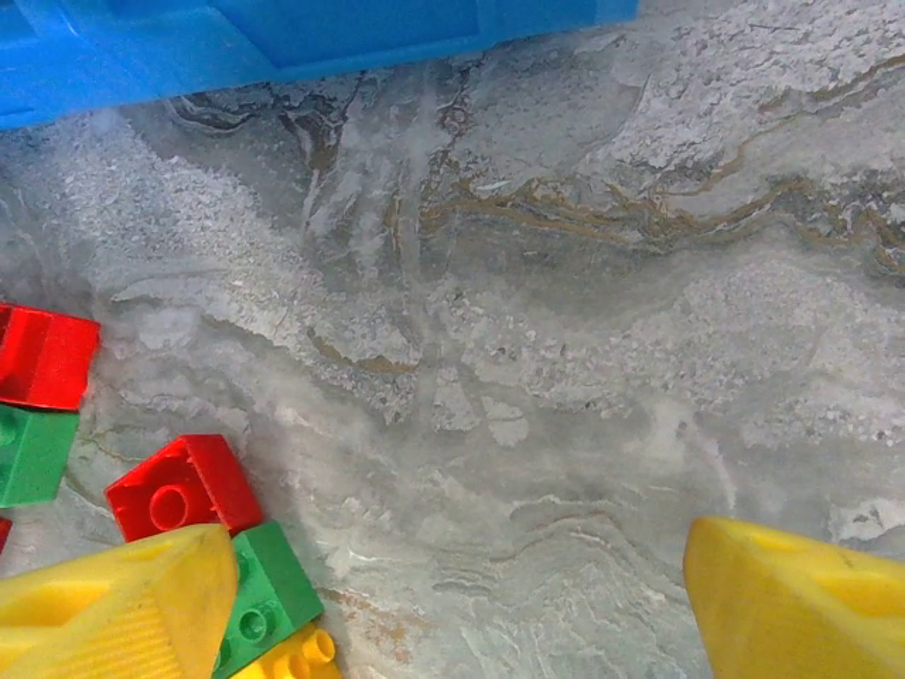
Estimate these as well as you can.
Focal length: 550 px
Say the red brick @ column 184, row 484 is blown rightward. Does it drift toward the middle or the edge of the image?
the middle

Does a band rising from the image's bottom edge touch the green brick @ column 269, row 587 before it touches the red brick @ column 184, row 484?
yes

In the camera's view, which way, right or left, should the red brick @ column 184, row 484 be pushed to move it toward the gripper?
right

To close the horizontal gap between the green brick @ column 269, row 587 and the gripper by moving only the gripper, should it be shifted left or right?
left

